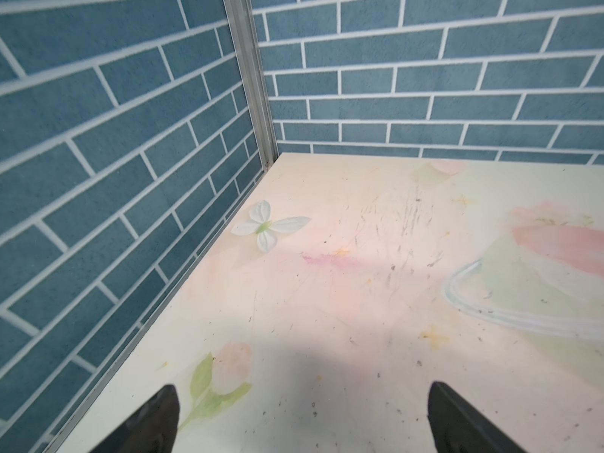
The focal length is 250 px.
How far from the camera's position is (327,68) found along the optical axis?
1.523 feet

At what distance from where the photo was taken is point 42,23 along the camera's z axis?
0.760 feet

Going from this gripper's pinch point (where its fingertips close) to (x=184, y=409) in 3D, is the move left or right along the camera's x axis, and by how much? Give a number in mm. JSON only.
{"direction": "left", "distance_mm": 102}

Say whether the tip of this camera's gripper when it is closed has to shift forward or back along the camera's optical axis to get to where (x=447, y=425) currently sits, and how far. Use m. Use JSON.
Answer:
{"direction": "back", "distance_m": 0.017}

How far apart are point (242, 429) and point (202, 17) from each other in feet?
1.621

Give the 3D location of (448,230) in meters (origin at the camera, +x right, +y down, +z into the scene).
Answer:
(0.189, 0.006, 0.327)

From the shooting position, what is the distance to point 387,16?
1.298 feet

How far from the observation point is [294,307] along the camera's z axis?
271 mm

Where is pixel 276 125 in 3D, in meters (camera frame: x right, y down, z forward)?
(-0.055, -0.200, 0.563)

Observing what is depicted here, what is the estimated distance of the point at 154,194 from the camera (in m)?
0.339

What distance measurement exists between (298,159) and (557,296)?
423mm

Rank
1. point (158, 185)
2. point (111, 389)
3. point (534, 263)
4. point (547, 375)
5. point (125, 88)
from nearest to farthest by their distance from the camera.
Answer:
1. point (547, 375)
2. point (111, 389)
3. point (534, 263)
4. point (125, 88)
5. point (158, 185)

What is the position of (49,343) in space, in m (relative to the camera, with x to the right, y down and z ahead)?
(-0.246, 0.106, 0.238)

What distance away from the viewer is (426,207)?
1.194ft

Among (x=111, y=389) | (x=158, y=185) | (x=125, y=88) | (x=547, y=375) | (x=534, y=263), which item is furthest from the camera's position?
(x=158, y=185)

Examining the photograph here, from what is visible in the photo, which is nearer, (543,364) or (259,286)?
(543,364)

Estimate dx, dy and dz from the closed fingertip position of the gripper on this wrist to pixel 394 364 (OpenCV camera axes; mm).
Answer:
(83, 56, 127)

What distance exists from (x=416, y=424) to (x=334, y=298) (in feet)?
0.409

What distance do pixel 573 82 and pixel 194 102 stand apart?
0.535 m

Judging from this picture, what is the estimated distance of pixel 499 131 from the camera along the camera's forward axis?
42.9 centimetres

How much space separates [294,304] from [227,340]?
77 mm

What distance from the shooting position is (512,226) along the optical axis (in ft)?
1.041

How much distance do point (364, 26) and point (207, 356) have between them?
1.564ft

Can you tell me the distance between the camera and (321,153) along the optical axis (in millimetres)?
563

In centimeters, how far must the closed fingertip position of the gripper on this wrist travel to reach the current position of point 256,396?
15.2

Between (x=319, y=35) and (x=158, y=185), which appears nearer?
(x=158, y=185)

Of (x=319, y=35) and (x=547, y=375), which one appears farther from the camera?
(x=319, y=35)
